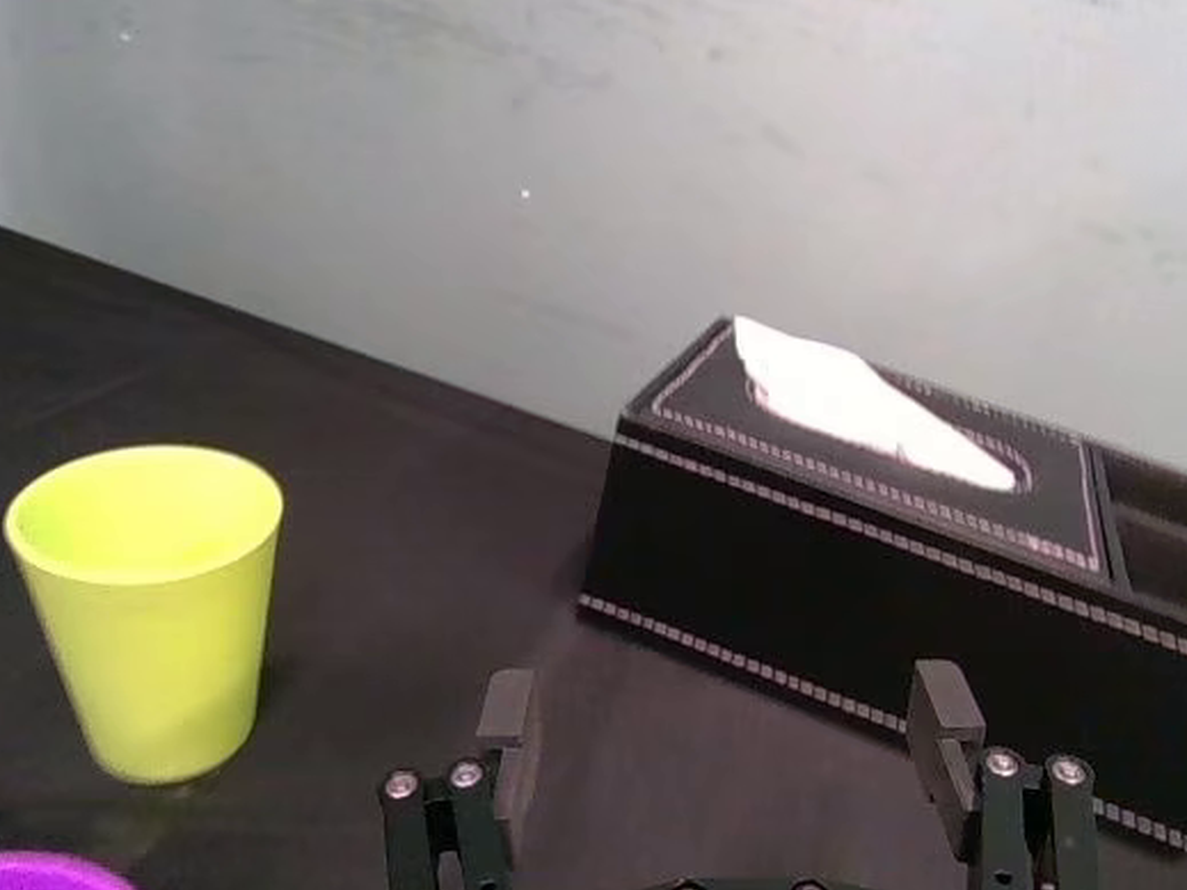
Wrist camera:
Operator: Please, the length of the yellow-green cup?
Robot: ~3.7 in
